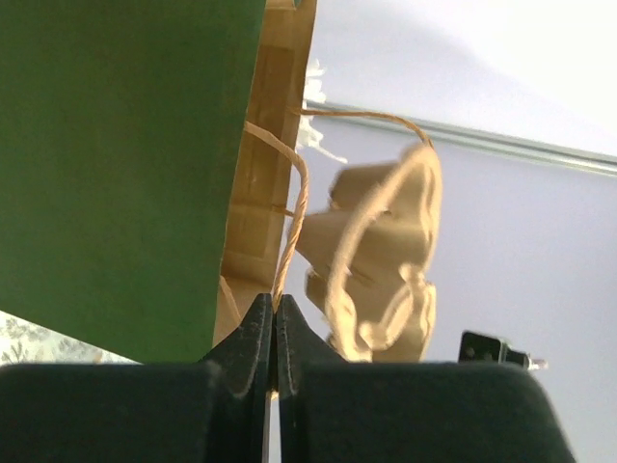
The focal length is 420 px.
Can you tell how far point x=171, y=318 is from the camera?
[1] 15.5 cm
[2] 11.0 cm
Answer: 1
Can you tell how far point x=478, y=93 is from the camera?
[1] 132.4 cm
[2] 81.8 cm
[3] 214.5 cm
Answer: 2
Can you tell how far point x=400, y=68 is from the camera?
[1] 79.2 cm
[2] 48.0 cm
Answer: 1
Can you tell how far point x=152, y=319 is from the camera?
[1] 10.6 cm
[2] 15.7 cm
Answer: 2
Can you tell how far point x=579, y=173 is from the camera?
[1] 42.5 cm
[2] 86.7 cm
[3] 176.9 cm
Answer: 2
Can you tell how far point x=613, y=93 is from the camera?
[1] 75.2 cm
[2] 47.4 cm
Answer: 1
